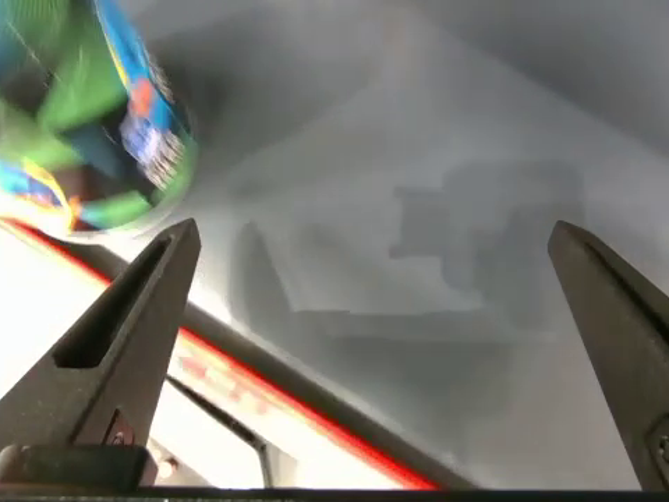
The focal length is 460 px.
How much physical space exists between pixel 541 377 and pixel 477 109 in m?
0.093

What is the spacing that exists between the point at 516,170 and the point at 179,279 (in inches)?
4.55

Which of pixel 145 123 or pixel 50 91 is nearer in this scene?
pixel 50 91

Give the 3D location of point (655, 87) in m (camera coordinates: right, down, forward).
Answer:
(0.118, -0.060, 0.164)

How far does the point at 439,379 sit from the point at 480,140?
82 millimetres

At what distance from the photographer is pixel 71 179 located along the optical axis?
108 millimetres

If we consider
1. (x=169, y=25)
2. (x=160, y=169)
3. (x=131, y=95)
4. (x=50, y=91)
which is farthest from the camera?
(x=169, y=25)

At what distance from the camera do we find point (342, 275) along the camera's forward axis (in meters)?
0.147

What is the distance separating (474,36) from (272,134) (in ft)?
0.269

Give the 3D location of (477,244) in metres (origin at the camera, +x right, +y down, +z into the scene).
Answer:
(0.048, -0.002, 0.151)

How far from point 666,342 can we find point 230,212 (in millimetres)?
120

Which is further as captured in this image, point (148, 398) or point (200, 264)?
point (200, 264)

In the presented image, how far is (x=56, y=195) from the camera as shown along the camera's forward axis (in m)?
0.110

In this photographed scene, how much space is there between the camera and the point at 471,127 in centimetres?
15.8

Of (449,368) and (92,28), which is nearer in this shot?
(92,28)

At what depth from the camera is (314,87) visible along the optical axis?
158 mm

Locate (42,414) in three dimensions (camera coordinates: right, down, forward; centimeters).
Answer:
(-4.4, 2.5, 6.8)

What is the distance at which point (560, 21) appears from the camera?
167 mm

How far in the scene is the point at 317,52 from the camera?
0.161 metres

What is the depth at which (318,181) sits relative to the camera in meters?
0.152

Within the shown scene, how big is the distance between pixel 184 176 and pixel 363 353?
81mm

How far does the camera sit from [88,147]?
0.339 ft

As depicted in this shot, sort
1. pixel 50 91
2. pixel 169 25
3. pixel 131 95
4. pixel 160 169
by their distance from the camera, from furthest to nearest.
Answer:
pixel 169 25
pixel 160 169
pixel 131 95
pixel 50 91
